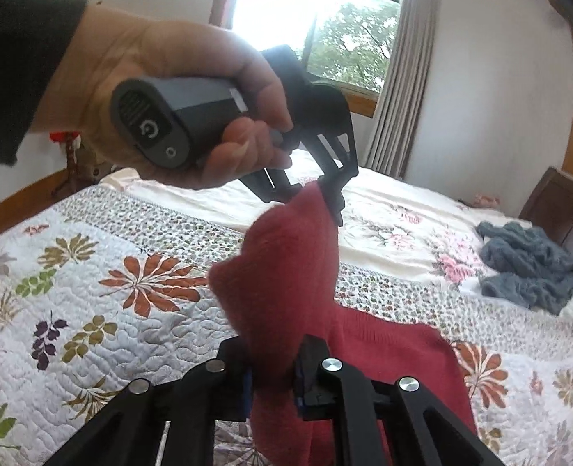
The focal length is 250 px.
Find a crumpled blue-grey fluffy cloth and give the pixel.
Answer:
(530, 264)

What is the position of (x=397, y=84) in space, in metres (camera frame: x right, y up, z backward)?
(0.743, 0.998, -1.345)

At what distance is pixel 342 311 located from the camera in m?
0.379

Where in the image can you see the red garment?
[284,276]

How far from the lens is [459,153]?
4.810 ft

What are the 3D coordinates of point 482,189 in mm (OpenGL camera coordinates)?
(1537, 371, -1507)

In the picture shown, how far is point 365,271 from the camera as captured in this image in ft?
1.661

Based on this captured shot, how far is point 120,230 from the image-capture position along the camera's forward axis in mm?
430

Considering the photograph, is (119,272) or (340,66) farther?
(340,66)

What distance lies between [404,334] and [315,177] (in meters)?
0.730

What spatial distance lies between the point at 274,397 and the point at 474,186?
6.871ft

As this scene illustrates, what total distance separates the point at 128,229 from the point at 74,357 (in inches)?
12.01

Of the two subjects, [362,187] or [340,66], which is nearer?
[362,187]

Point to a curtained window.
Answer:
[334, 33]

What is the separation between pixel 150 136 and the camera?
0.079 meters

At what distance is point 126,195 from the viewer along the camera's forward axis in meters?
0.560

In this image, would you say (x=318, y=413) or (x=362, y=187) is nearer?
(x=318, y=413)

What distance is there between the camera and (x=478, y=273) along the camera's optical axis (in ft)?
1.886

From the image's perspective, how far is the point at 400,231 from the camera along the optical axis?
713mm

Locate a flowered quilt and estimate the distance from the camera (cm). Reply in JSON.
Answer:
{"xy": [107, 301], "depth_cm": 27.7}

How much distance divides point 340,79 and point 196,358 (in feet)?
6.393
